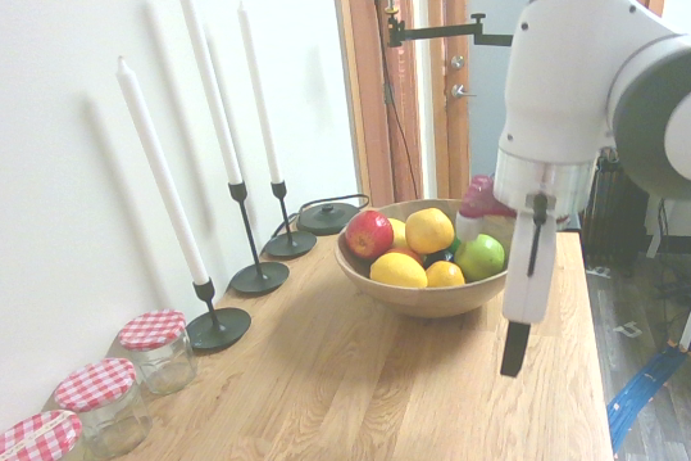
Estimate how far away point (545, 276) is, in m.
0.407
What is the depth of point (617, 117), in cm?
37.1
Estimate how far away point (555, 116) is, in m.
0.402
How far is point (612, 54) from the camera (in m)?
0.389
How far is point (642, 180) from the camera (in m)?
0.352
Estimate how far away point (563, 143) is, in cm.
41.4
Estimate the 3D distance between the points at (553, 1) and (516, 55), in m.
0.047
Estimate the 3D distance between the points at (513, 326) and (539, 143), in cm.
17.2
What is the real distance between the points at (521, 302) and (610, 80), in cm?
19.0
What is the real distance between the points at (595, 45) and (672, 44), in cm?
5.2
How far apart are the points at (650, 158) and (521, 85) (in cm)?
12.6
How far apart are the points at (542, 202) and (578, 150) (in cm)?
5.0
